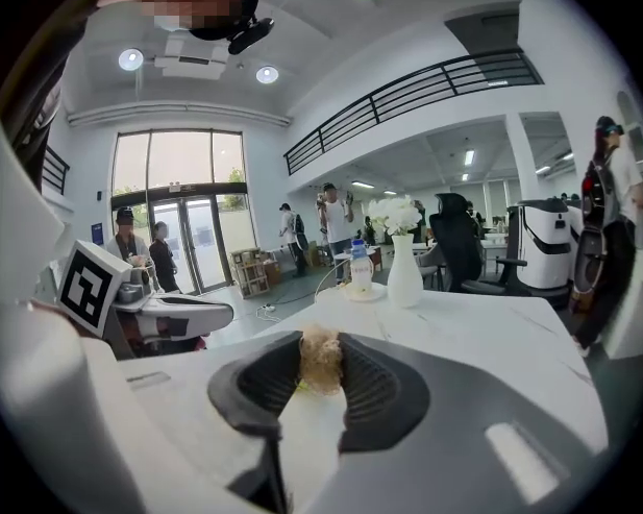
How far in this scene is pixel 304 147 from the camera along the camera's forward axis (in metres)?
3.763

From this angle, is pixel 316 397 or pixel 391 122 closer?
pixel 316 397

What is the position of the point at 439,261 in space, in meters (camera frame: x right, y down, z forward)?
(1.102, 0.042, 1.271)

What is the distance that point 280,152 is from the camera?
168.15 inches

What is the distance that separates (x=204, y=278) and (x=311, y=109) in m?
5.174

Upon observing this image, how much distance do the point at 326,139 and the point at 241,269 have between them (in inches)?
137.42

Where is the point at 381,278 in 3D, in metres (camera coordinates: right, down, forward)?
(1.180, 0.430, 2.945)

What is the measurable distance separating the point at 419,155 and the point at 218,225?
17.139ft

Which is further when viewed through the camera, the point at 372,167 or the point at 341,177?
the point at 341,177

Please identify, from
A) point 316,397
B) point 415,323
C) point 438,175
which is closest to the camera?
point 316,397

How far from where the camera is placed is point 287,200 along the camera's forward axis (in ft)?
14.800

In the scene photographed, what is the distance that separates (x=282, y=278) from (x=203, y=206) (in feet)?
8.887

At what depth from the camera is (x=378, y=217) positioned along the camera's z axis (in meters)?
0.381

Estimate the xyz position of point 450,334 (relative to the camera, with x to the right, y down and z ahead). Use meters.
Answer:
(0.271, 0.163, 0.255)

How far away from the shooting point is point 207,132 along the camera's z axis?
3.037 metres

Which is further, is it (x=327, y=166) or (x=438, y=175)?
(x=438, y=175)

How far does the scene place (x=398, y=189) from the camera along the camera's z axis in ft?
17.984

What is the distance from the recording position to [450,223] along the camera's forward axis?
34.08 inches

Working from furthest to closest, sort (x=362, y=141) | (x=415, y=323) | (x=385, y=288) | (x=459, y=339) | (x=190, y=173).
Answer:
(x=190, y=173) > (x=362, y=141) > (x=385, y=288) > (x=415, y=323) > (x=459, y=339)

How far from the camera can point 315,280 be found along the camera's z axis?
3.351 meters

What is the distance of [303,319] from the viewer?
444 millimetres

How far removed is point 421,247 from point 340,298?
8.133 ft

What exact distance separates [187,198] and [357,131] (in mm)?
4195
